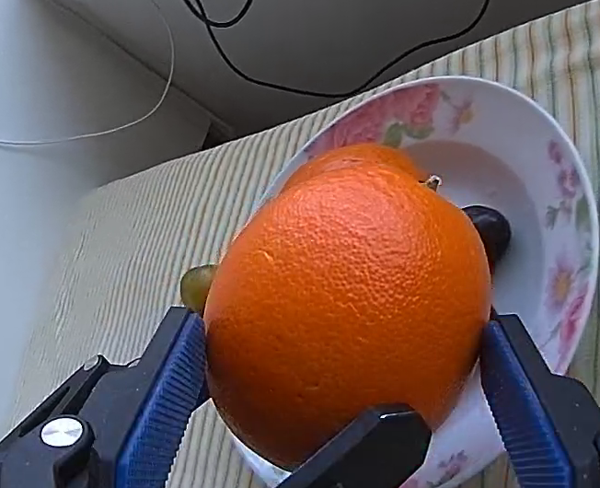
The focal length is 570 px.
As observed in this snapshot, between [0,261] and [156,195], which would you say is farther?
[0,261]

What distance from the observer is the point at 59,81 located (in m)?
0.60

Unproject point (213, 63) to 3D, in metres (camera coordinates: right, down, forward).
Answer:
(-0.101, -0.206, 0.623)

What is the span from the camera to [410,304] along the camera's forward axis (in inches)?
4.14

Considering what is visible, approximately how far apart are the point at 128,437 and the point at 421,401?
0.06m

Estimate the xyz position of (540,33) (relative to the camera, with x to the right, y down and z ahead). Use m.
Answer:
(0.111, -0.096, 0.233)

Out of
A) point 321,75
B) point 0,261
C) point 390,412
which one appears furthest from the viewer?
point 321,75

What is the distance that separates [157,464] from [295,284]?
0.138 ft

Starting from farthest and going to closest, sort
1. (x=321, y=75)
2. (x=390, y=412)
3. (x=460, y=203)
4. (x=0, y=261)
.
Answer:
(x=321, y=75), (x=0, y=261), (x=460, y=203), (x=390, y=412)

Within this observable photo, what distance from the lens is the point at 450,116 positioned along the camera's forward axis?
22.3cm

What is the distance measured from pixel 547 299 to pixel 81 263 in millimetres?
452

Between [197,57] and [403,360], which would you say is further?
[197,57]

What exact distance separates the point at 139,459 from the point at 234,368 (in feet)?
0.11

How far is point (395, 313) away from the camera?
0.10 metres

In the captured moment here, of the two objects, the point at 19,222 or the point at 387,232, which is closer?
the point at 387,232

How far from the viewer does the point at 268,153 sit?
359mm

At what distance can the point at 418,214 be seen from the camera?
4.40 inches

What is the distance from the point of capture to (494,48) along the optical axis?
252 millimetres

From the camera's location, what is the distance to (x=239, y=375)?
0.11m

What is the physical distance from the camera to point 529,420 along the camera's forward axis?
0.09 meters

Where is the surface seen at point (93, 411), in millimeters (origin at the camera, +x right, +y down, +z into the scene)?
(-34, 28, 87)

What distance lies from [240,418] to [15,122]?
55.8 cm

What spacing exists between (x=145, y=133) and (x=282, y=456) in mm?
616
